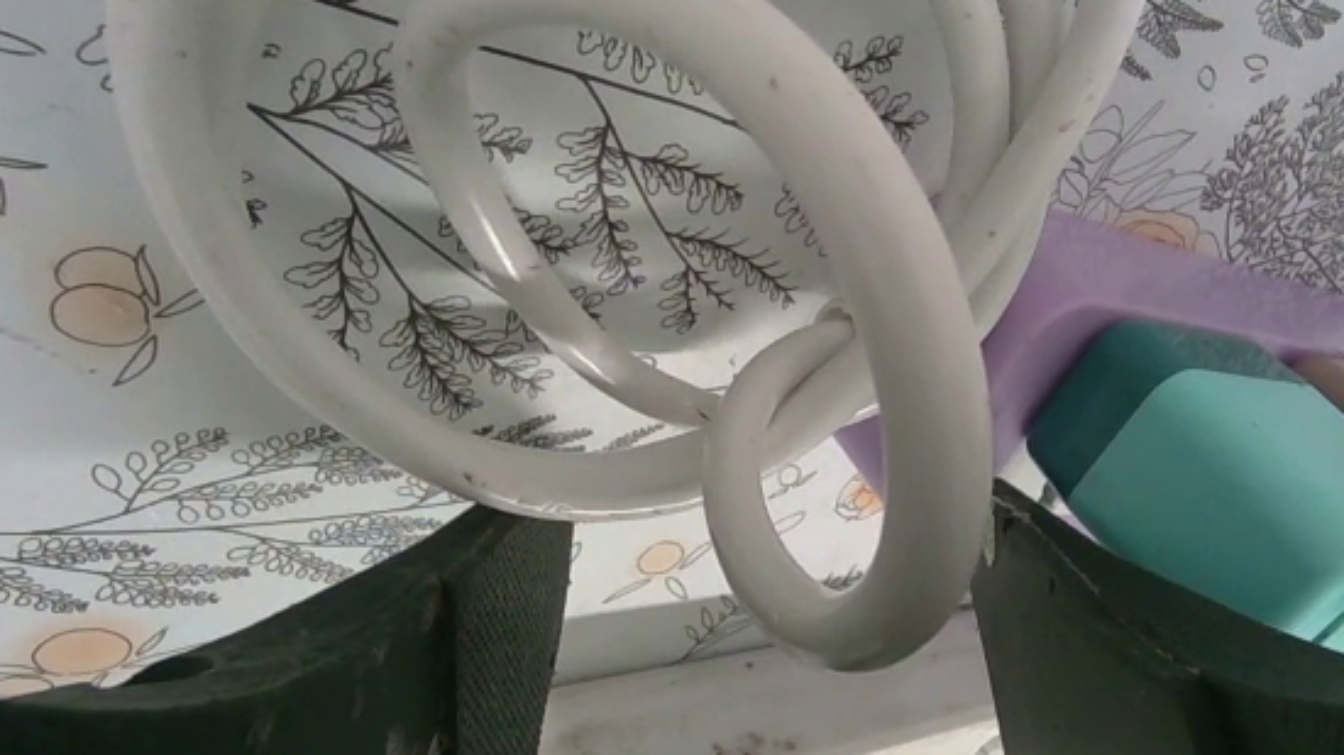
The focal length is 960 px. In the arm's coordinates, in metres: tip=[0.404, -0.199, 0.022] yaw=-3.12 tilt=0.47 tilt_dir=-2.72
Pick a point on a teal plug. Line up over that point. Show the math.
Teal plug: at (1254, 492)
Where the gripper would land: (720, 421)
Offset right in the image ≈ 0.043 m
Offset up in the image ≈ 0.027 m, ignoring height (the point only appears below the landing spot because of the viewpoint)
Image right, in the arm's axes = (cos(yaw), sin(yaw)) = (cos(-3.12), sin(-3.12)) = (-1.000, -0.022)
Image up, in the arm's axes = (-sin(yaw), cos(yaw)) = (0.022, -1.000)
Move = offset right × image right + offset up × image up = 0.043 × (-1.000, -0.022) + 0.027 × (0.022, -1.000) = (-0.042, -0.028) m
Goal = tip + move = (0.404, -0.199) + (-0.042, -0.028) = (0.362, -0.227) m
Length of the move = √((-0.042)² + (-0.028)²) = 0.050 m
Lined up before moving (within 0.02 m)? 0.050 ≥ 0.02, so no
